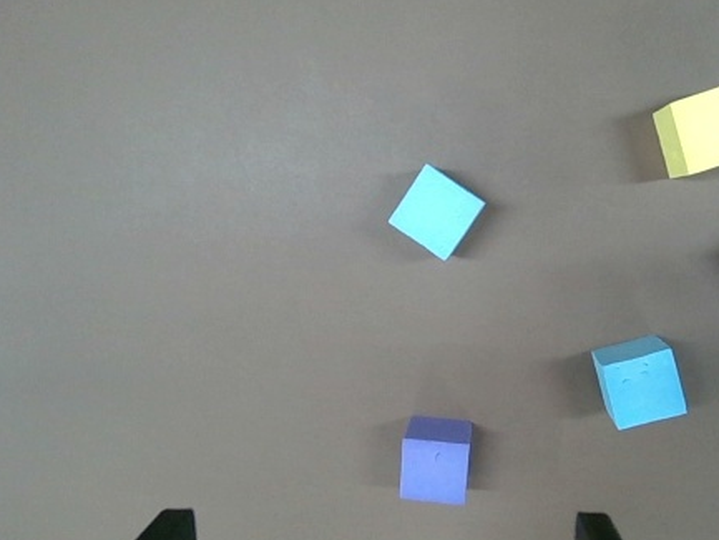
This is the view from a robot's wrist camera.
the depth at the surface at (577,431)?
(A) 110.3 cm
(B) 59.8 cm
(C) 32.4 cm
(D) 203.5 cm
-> B
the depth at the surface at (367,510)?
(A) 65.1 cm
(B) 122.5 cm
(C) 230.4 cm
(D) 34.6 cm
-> A
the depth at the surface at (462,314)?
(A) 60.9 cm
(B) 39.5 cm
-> A
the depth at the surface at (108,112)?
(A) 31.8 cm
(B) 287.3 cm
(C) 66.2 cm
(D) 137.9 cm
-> C
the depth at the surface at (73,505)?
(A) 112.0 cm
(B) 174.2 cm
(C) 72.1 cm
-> C
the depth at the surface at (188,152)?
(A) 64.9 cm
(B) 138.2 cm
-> A
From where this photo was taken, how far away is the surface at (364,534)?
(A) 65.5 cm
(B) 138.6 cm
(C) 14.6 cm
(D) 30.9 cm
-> A
